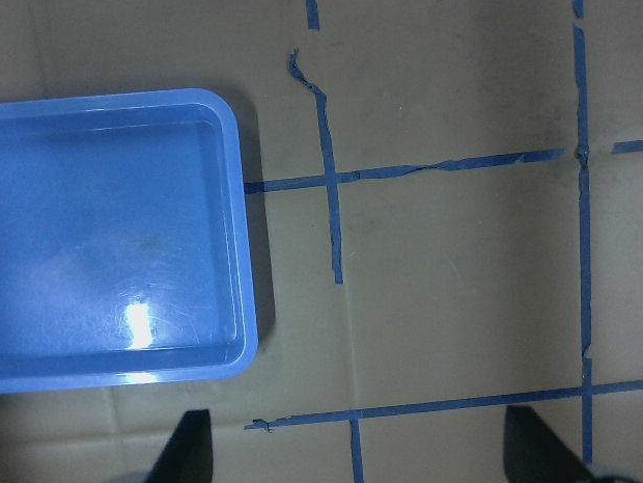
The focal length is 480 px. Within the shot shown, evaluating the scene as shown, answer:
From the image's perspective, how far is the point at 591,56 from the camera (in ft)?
1.443

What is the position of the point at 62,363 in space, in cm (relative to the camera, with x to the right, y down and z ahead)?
(-25.5, 12.0, 47.2)

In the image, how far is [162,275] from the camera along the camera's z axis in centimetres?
47.0

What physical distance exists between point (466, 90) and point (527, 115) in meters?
0.062

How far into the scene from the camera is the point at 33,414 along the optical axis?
493 mm

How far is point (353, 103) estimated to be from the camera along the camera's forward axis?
1.462ft

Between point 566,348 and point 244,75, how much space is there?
410 millimetres

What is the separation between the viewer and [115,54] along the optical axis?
44.0cm

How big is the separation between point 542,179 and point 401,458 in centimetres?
31.3

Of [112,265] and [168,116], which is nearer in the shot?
[168,116]

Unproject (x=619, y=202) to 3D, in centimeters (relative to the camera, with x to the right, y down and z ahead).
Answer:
(28.4, -3.8, 46.0)

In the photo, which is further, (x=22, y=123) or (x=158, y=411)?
(x=158, y=411)

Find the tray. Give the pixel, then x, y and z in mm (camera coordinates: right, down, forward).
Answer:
(110, 239), at (-203, -2, 464)

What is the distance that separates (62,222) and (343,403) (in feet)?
1.076

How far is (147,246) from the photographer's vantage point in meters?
0.465

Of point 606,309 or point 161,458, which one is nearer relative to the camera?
point 161,458

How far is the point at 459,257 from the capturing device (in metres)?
0.468

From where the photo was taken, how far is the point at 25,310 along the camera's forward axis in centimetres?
47.5
